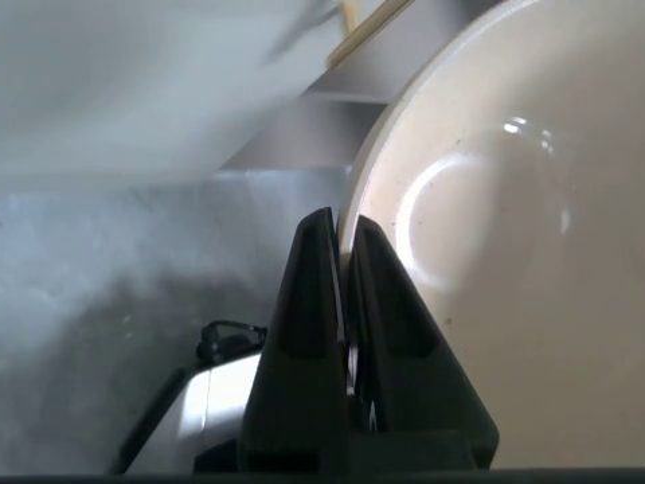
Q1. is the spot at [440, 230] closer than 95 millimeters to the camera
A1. Nope.

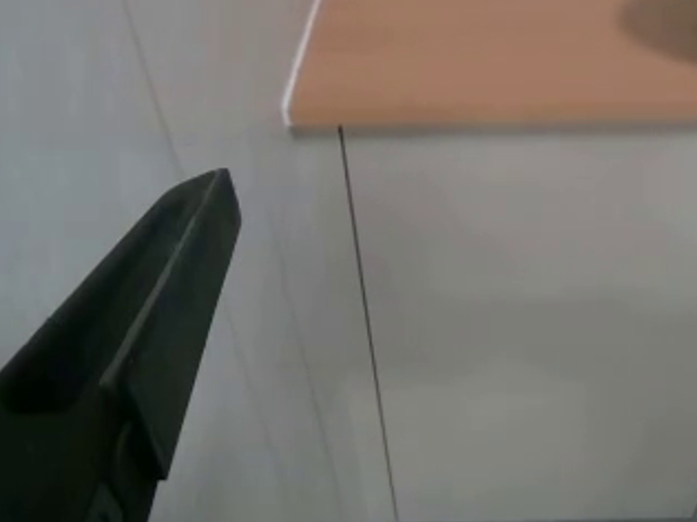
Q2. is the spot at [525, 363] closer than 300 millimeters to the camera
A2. Nope.

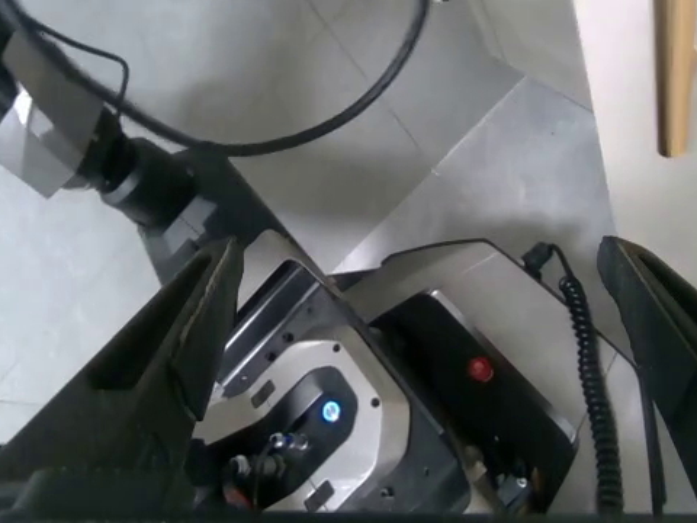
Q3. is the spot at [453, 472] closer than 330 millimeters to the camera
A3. Nope.

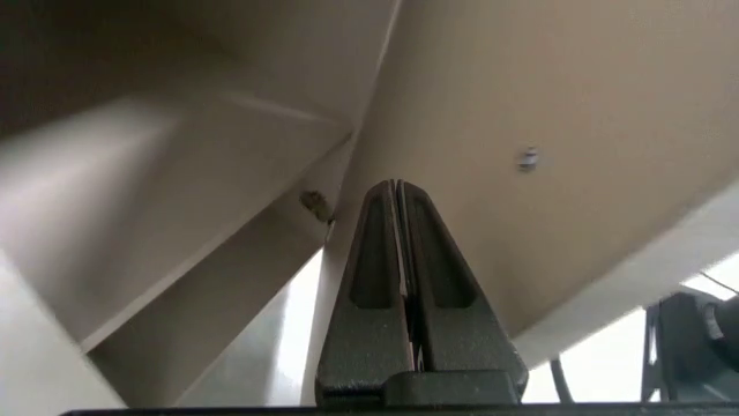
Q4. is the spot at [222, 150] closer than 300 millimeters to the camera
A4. Nope.

